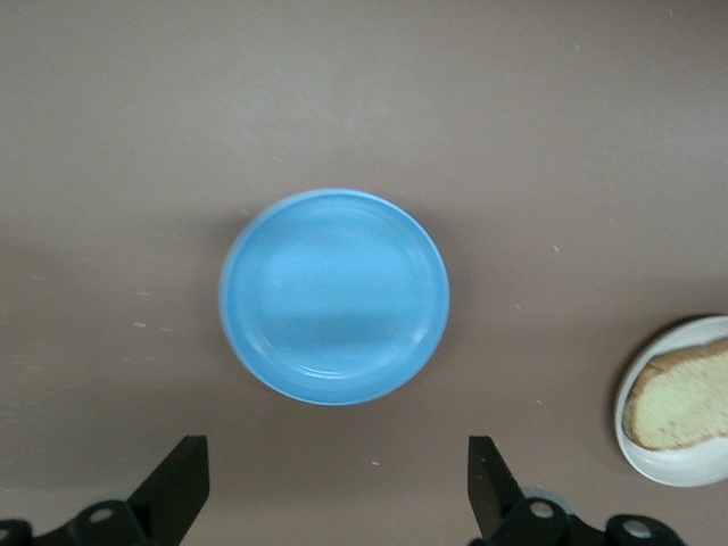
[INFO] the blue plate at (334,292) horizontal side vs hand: left
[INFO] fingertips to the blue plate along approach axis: 10 inches
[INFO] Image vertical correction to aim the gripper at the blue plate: up
